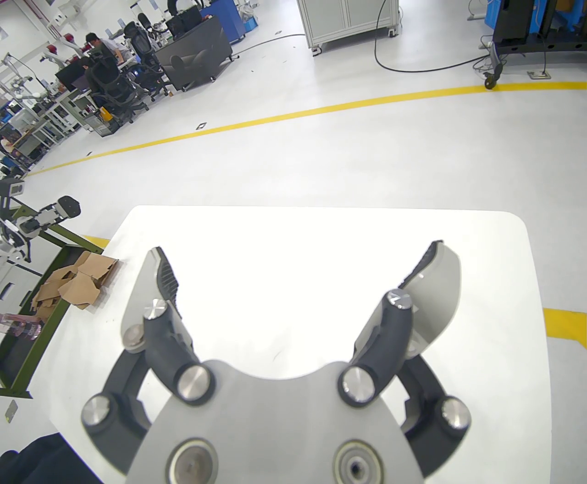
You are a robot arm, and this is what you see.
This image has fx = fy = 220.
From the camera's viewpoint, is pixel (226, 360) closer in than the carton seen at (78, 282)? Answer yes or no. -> yes
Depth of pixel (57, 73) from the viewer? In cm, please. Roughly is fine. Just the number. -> 292
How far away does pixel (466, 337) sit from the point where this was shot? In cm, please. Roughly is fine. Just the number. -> 27
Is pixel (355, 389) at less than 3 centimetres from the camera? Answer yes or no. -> no
